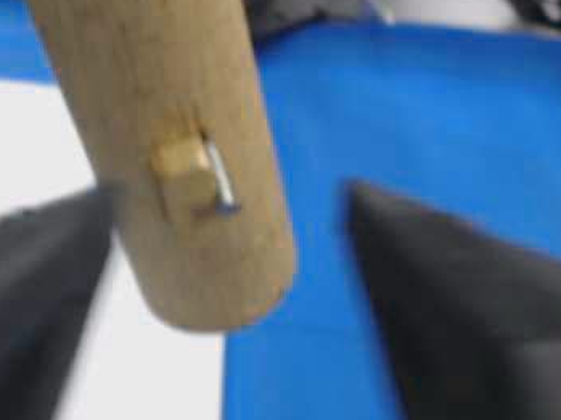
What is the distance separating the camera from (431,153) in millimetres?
678

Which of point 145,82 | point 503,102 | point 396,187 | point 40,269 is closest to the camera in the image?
point 40,269

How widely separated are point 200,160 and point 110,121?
2.0 centimetres

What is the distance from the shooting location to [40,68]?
0.69 m

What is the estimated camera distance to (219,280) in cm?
24.4

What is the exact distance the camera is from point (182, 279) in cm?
24.3

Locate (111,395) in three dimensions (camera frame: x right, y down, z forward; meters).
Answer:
(-0.078, 0.085, 0.472)

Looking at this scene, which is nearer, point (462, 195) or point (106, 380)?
point (106, 380)

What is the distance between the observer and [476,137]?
0.70 m

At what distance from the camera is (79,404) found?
0.46 metres

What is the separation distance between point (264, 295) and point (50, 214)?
10.4cm

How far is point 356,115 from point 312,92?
0.123 feet

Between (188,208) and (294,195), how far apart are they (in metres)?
0.40

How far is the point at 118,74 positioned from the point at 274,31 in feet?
1.84

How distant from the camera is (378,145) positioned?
67.6 centimetres

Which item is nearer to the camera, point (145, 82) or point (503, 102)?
point (145, 82)

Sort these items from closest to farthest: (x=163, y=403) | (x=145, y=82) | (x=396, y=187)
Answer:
(x=145, y=82), (x=163, y=403), (x=396, y=187)

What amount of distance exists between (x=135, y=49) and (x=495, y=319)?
105mm

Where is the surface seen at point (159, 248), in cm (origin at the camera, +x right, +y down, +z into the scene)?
(-2.8, 0.9, 23.6)

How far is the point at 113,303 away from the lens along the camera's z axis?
519 mm

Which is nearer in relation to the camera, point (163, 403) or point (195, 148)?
point (195, 148)

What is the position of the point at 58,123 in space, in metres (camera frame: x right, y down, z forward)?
(-0.140, -0.055, 0.641)

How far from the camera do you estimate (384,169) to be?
0.66 metres
